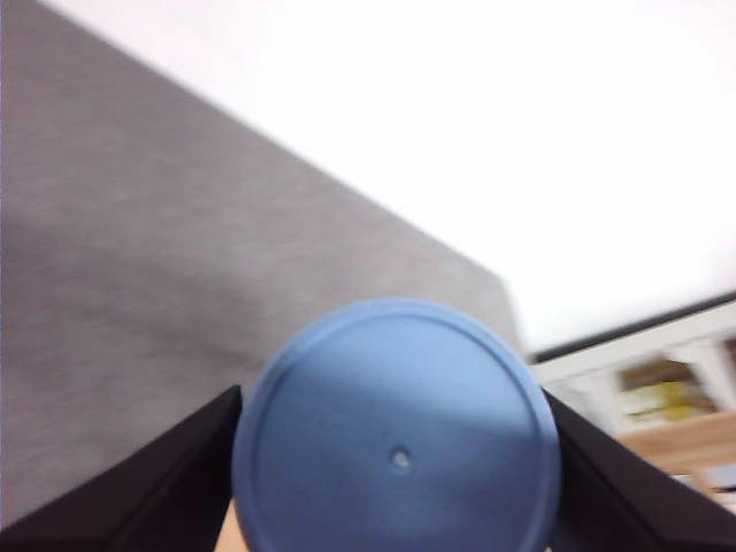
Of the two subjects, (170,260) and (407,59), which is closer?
(170,260)

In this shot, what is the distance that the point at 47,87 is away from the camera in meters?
0.411

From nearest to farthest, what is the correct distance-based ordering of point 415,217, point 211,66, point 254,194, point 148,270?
point 148,270
point 211,66
point 254,194
point 415,217

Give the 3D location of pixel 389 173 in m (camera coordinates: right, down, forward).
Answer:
(0.009, -0.142, 0.726)

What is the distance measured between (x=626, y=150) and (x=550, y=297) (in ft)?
1.776

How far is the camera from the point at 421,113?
63.1 centimetres

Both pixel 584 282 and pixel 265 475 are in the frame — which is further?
pixel 584 282

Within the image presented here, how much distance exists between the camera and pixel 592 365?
64.47 inches

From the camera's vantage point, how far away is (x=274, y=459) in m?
0.088

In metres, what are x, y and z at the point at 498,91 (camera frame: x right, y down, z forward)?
(0.137, -0.218, 0.622)

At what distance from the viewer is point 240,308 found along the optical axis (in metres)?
0.486

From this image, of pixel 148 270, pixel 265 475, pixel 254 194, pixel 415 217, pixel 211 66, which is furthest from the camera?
pixel 415 217

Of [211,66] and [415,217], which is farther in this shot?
[415,217]

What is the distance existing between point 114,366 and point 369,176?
1.456 ft

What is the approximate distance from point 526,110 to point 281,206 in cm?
33.1

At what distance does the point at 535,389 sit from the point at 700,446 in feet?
0.713

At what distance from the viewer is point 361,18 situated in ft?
1.633

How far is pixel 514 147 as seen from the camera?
28.71 inches

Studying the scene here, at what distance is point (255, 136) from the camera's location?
23.57 inches

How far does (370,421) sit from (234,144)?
0.525 metres

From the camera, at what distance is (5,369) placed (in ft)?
1.032

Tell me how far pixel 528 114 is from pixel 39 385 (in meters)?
0.595

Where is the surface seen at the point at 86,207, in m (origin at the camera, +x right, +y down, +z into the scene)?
(-0.225, -0.051, 0.399)
